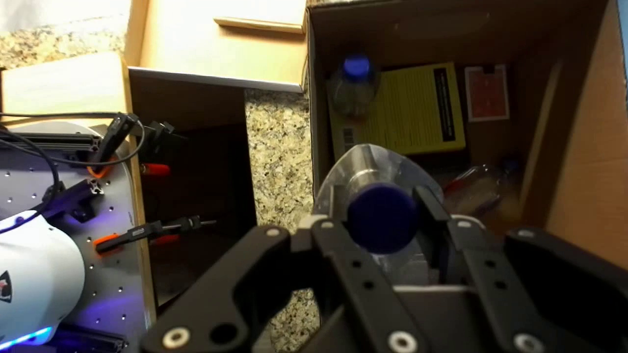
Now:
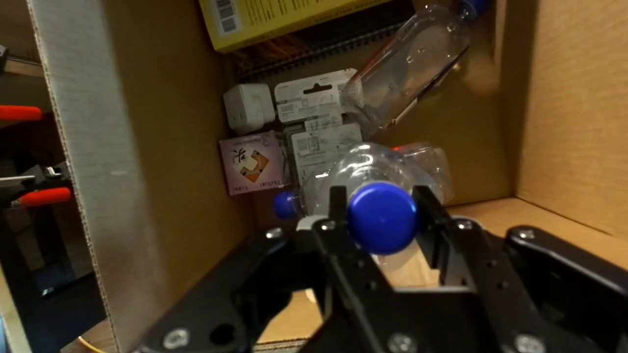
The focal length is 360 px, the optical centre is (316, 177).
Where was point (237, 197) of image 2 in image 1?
hidden
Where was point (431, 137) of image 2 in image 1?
hidden
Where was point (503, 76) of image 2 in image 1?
[525, 213]
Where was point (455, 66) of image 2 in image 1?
[493, 199]
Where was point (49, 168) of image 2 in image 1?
[189, 220]
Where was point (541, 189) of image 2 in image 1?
hidden
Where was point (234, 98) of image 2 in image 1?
hidden
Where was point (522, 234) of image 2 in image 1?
on the gripper
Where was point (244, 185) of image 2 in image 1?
hidden
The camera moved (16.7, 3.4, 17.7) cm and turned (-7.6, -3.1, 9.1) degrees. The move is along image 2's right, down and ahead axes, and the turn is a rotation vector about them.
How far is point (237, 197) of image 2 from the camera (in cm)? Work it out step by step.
Match in image 1: hidden, so can't triangulate
Depth ~ 41.8 cm
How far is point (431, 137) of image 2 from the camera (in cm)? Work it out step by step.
Match in image 1: hidden, so can't triangulate
Depth ~ 41.1 cm
